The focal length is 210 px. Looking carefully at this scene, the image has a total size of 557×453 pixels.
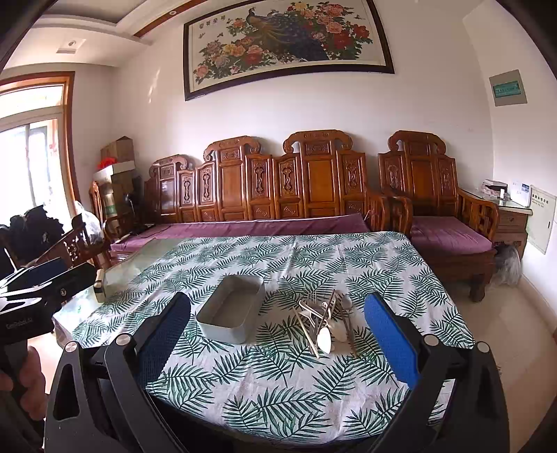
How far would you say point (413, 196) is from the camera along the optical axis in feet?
4.455

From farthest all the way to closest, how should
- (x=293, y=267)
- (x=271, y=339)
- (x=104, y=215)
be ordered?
(x=104, y=215), (x=293, y=267), (x=271, y=339)

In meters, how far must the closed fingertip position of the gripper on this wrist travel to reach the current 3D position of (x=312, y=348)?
0.321

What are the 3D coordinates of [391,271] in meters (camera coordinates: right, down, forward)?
(0.368, 0.116, 0.616)

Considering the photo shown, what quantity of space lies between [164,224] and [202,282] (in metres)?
1.450

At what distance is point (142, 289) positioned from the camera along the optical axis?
655mm

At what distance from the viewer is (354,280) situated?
1.995 feet

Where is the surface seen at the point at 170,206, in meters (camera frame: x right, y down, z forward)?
(-1.039, -0.279, 1.884)

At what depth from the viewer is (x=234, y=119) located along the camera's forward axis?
157.7 centimetres

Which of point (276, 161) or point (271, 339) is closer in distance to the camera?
point (271, 339)

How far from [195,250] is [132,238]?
1048mm

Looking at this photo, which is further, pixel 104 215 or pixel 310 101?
pixel 104 215

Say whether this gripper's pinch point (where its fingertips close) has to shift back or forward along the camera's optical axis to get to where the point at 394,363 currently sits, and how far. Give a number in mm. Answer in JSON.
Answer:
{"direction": "back", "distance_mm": 53}

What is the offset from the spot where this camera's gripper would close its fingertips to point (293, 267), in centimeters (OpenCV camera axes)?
(5.5, 7.4, 59.5)

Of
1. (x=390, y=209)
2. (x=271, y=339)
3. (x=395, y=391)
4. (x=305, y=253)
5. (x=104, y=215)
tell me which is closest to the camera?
(x=395, y=391)

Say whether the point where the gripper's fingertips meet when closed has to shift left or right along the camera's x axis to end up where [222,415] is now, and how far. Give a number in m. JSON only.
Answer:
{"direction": "left", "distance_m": 0.096}

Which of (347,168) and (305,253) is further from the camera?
(347,168)

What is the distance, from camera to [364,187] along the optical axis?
57.00 inches

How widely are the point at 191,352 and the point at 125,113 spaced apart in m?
2.685

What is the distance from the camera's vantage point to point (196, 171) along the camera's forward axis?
1765mm

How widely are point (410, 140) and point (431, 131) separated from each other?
0.249 m

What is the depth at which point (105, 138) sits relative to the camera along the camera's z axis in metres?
1.902

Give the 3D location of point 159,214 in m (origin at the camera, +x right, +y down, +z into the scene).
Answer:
(-1.191, -0.206, 1.927)

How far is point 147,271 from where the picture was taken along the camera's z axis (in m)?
0.789

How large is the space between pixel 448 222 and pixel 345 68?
1363 millimetres

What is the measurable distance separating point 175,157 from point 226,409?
2023 millimetres

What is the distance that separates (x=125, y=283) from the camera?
27.55 inches
